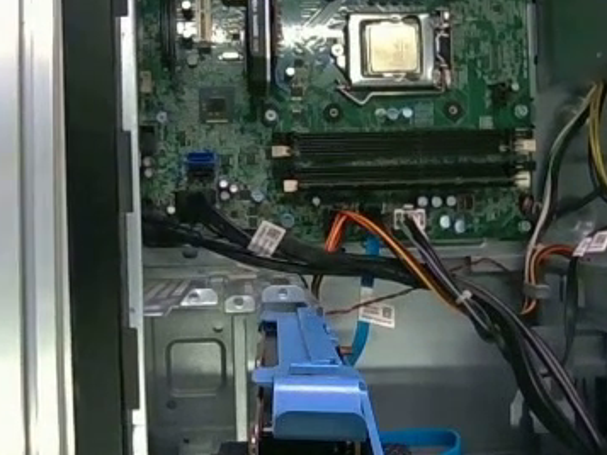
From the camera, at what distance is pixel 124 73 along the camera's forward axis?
0.259 meters

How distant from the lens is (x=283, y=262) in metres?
0.356

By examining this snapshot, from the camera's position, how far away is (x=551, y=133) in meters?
0.446

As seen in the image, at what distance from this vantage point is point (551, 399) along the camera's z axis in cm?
33.0

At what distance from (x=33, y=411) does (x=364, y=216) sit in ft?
0.805

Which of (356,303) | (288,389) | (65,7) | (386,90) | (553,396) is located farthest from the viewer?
(386,90)

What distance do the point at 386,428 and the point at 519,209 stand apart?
0.544 ft

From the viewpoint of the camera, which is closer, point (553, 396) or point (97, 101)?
point (97, 101)

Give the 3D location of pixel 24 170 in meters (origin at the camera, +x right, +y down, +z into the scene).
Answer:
(-0.179, -0.037, 0.422)

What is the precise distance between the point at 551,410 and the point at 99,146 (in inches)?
9.47

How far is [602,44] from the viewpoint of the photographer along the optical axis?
0.365m

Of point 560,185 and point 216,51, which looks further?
point 560,185

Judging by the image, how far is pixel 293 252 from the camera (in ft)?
1.155

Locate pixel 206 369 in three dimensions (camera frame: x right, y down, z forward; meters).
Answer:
(-0.062, 0.091, 0.430)

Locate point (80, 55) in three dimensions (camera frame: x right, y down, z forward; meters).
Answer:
(-0.085, -0.066, 0.252)

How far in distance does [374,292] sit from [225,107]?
0.145 metres

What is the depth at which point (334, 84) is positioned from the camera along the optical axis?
0.422 metres

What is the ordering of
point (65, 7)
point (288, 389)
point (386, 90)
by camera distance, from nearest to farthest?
point (288, 389)
point (65, 7)
point (386, 90)

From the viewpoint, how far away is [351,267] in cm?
36.6

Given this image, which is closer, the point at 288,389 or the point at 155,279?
the point at 288,389

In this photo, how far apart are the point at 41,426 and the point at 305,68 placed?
28.4 cm

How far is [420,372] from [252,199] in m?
0.160

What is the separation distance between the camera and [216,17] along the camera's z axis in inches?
16.19
